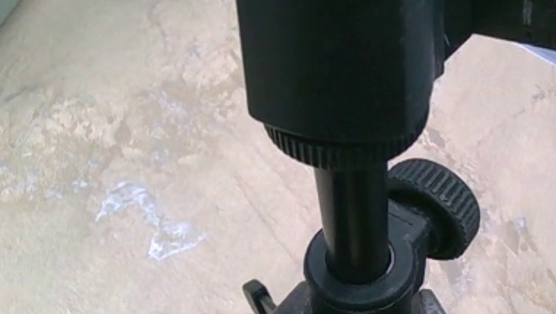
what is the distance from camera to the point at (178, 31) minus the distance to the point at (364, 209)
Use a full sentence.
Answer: Seen from the camera, the point at (178, 31) lies further off than the point at (364, 209) by about 37.7 cm.
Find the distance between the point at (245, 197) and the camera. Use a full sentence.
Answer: Relative to the camera, the point at (245, 197) sits at a depth of 39.2 cm.
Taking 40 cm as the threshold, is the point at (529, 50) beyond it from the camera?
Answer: yes
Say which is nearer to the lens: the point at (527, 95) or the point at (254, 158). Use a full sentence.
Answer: Between the point at (254, 158) and the point at (527, 95), the nearer to the camera turns out to be the point at (254, 158).
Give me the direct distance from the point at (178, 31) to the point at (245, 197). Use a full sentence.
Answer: The distance of the point at (178, 31) from the point at (245, 197) is about 15.0 cm.
